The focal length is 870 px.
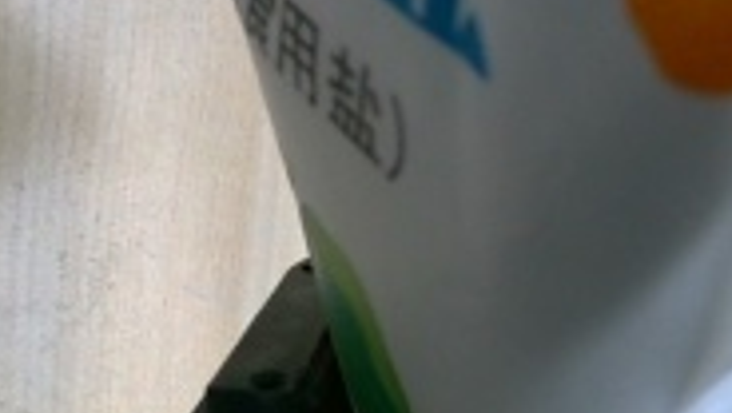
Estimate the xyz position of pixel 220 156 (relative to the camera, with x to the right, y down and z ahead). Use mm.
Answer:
(-30, -10, 196)

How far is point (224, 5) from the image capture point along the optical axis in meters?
0.189

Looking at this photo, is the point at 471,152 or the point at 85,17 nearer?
the point at 471,152

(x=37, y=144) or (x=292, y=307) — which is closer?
(x=292, y=307)

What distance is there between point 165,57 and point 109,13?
0.046 feet

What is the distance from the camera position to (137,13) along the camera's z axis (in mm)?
176

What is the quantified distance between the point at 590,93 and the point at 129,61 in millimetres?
143

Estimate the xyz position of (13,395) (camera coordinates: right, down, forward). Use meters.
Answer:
(-0.066, 0.036, 0.175)

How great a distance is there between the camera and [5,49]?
0.161 meters

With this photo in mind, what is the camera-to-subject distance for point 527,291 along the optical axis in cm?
5.6

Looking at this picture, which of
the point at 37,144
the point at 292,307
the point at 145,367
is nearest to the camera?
the point at 292,307

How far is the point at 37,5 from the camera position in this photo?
0.163 meters

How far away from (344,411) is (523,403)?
0.092 feet

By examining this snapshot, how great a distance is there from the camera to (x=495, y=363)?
5.9cm

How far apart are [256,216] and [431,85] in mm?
156

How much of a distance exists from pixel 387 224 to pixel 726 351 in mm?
25

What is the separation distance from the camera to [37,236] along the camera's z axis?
17.2 centimetres

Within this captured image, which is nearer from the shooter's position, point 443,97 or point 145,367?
point 443,97

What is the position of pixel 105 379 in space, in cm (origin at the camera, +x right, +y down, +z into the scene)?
(-5.3, 3.6, 18.8)

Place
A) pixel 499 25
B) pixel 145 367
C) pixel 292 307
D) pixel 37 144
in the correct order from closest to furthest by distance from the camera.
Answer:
1. pixel 499 25
2. pixel 292 307
3. pixel 37 144
4. pixel 145 367

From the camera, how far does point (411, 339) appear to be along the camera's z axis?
0.064m

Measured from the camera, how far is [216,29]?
0.189 meters
